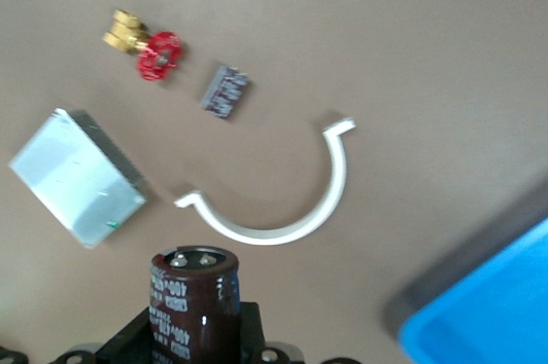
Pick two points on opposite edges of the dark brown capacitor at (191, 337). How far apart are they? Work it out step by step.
Physical size ≈ 2.9 cm
Edges: (151, 337), (240, 337)
Apparent size = 240 - 151 = 89 px
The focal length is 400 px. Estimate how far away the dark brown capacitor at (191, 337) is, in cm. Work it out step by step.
Distance from the camera = focal length · physical size / apparent size = 400 · 2.9 / 89 = 13.0 cm
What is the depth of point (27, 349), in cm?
56.9
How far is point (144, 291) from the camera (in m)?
0.504
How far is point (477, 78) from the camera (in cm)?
36.8
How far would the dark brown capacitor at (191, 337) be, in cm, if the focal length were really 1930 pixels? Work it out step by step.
Distance from the camera = focal length · physical size / apparent size = 1930 · 2.9 / 89 = 62.9 cm
